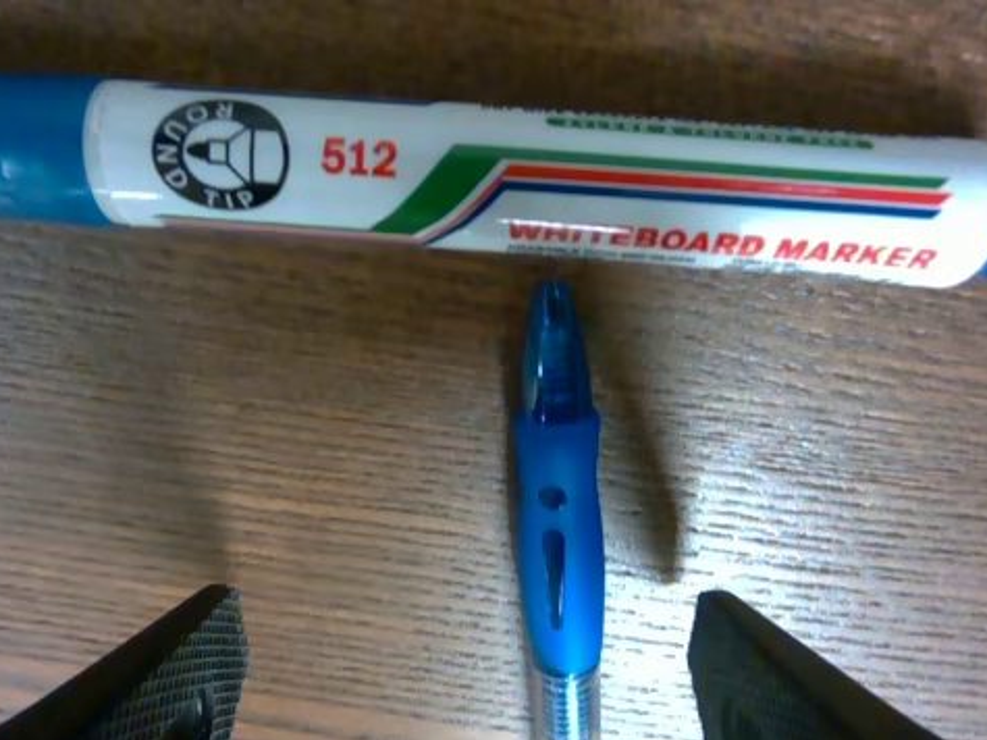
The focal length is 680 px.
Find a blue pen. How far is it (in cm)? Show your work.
Pixel: (555, 425)
Opposite edges: (519, 516), (598, 514)
Size in the image = √((598 - 519)² + (516 - 514)²) = 79 px
True size ≈ 1.0 cm
Depth = focal length × true size / size in the image = 680 × 1.0 / 79 = 8.6 cm
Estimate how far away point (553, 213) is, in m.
0.068
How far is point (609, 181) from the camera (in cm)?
6.7
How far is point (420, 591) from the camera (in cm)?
10.5
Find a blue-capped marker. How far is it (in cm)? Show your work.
Pixel: (917, 210)
Opposite edges: (432, 245), (442, 102)
Size in the image = √((442 - 432)² + (245 - 102)²) = 143 px
True size ≈ 1.4 cm
Depth = focal length × true size / size in the image = 680 × 1.4 / 143 = 6.7 cm
